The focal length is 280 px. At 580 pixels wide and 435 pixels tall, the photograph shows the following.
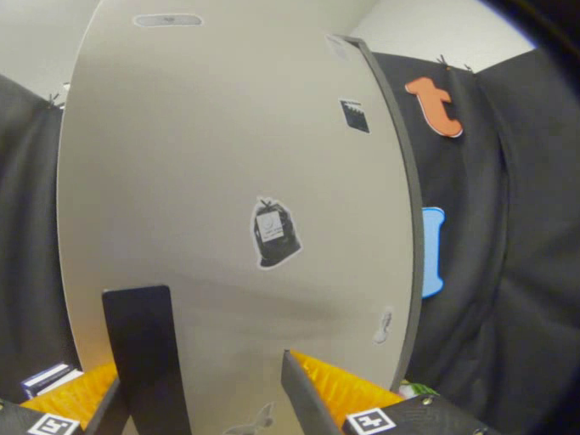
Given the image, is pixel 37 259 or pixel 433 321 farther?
pixel 433 321

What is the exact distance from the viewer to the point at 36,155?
2.115 feet

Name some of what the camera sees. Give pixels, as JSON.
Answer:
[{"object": "bag-shaped sticker", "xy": [274, 233]}, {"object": "pale shoe cabinet door", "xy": [209, 188]}, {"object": "faint butterfly", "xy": [256, 425]}, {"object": "dark upright handle", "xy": [148, 374]}]

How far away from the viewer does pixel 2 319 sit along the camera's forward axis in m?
0.40

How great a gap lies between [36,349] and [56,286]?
0.881ft

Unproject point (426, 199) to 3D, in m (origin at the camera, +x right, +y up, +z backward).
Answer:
(0.432, 0.075, -0.796)

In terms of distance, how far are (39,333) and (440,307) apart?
4.302 ft

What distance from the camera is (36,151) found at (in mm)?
649

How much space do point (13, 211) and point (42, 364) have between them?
1.920 ft

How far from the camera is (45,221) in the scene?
2.195ft

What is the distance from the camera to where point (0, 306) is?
41.2cm

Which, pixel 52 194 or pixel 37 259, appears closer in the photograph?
pixel 37 259

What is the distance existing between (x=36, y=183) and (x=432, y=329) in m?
1.47

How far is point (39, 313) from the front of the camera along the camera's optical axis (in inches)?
21.76

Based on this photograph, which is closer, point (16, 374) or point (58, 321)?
point (16, 374)

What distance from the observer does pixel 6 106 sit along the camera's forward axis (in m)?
0.46

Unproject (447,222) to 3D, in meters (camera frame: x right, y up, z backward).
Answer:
(0.514, 0.001, -0.791)

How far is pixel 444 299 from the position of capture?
2.585ft
